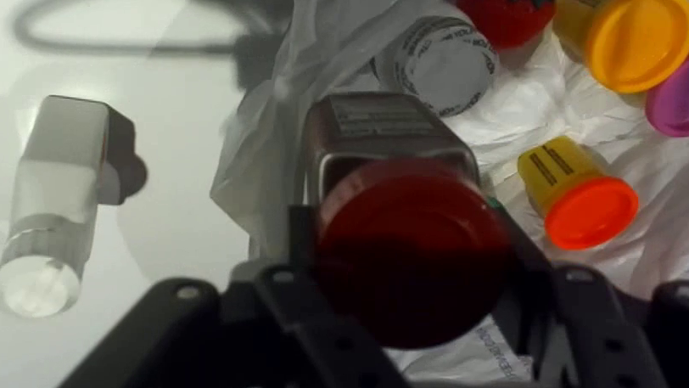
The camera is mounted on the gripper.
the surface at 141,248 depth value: 374 millimeters
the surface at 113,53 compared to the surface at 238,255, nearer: the surface at 113,53
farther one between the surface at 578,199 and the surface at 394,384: the surface at 578,199
